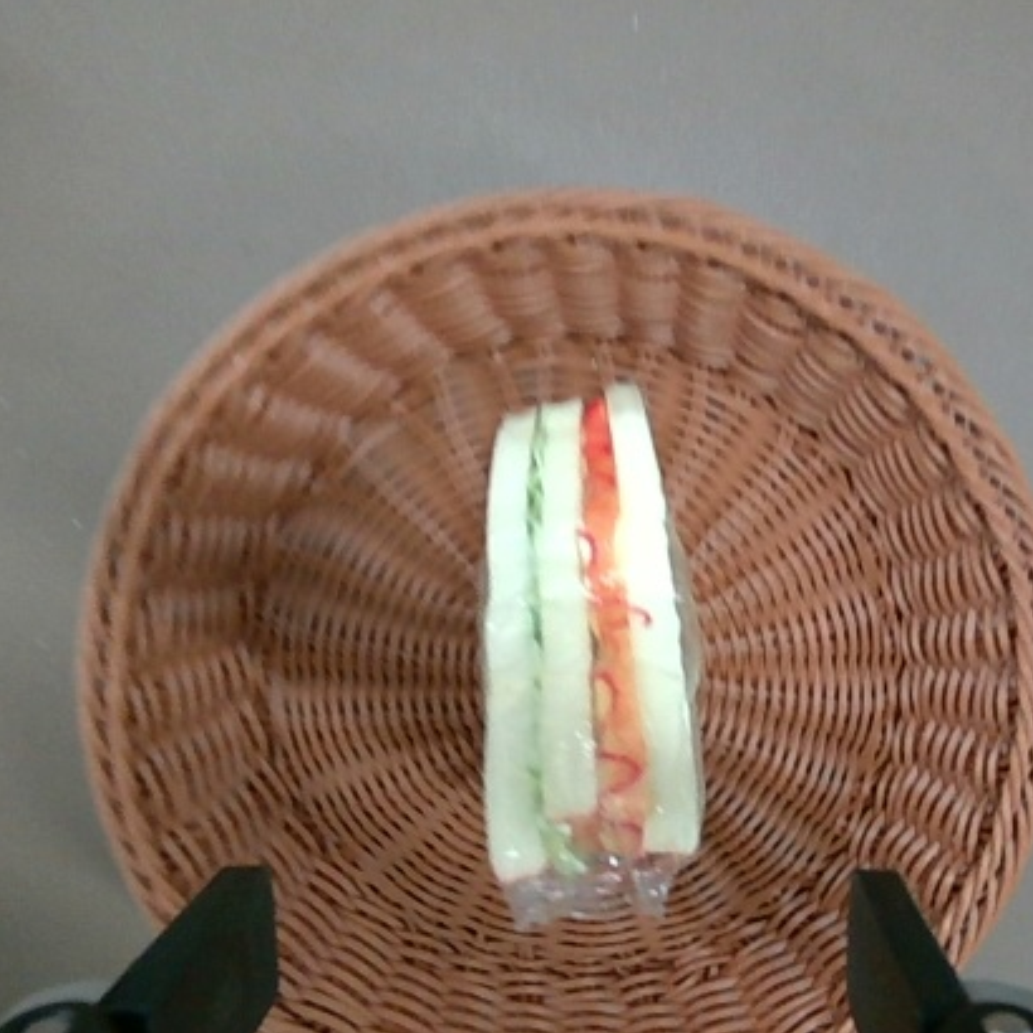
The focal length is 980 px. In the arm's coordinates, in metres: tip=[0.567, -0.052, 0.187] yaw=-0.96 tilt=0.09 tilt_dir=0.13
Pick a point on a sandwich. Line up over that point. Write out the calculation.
Sandwich: pixel (593, 661)
Where the gripper would land: (575, 786)
Error right in the image ≈ 0.004 m
Error up in the image ≈ 0.025 m
Image right, in the arm's axes = (cos(yaw), sin(yaw)) = (cos(-0.96), sin(-0.96)) = (0.574, -0.819)
Image up, in the arm's axes = (-sin(yaw), cos(yaw)) = (0.819, 0.574)
Move = error right · image right + error up · image up = 0.004 · (0.574, -0.819) + 0.025 · (0.819, 0.574) = (0.023, 0.011) m
New position = tip + move = (0.567, -0.052) + (0.023, 0.011) = (0.590, -0.041) m
Distance to move = √(0.023² + 0.011²) = 0.025 m
Lined up to begin with (within 0.02 m)? 0.025 ≥ 0.02, so no
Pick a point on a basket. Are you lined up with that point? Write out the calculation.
Basket: pixel (890, 714)
Where the gripper would land: (575, 786)
Error right in the image ≈ 0.105 m
Error up in the image ≈ -0.012 m (as if seen from straight overhead; perspective puts the point's pixel above the landing spot)
Image right, in the arm's axes = (cos(yaw), sin(yaw)) = (cos(-0.96), sin(-0.96)) = (0.574, -0.819)
Image up, in the arm's axes = (-sin(yaw), cos(yaw)) = (0.819, 0.574)
Move = error right · image right + error up · image up = 0.105 · (0.574, -0.819) + (-0.012) · (0.819, 0.574) = (0.050, -0.093) m
New position = tip + move = (0.567, -0.052) + (0.050, -0.093) = (0.617, -0.145) m
Distance to move = √(0.050² + (-0.093)²) = 0.106 m
Lined up (within 0.02 m)? 0.106 ≥ 0.02, so no
